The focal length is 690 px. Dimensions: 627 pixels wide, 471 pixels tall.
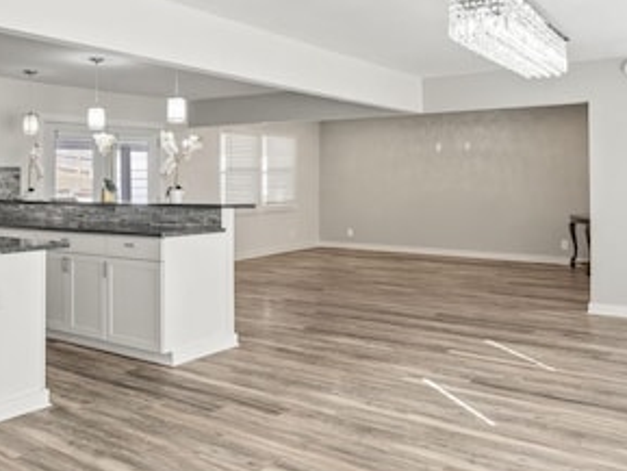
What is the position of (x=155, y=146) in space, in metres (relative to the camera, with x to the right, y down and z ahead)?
(-2.08, -1.18, 8.92)

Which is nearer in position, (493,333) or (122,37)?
(122,37)

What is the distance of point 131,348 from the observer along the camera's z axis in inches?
190

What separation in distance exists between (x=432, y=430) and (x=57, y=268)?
310 centimetres

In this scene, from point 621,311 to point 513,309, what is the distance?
91 centimetres

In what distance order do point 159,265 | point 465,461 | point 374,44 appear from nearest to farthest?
point 465,461, point 159,265, point 374,44

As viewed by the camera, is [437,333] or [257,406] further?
[437,333]

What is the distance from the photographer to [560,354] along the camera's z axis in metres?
5.00

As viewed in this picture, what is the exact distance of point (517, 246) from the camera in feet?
32.9

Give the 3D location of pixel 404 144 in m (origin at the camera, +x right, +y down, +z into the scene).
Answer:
(1.41, -1.45, 10.83)

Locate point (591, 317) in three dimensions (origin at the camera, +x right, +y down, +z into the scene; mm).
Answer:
(2401, 692, 6224)

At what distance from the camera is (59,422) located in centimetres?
364

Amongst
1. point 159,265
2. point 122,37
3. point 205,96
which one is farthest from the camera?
point 205,96

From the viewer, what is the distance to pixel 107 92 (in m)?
8.02

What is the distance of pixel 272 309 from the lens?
6.64 metres

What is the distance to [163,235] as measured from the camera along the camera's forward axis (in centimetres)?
463

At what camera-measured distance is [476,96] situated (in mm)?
6977

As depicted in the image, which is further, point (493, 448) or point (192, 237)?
point (192, 237)

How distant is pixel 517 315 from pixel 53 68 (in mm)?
4838

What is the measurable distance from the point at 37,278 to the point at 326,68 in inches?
120

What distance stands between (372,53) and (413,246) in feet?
17.6

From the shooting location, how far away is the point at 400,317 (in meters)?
6.26

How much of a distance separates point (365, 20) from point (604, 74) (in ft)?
8.74
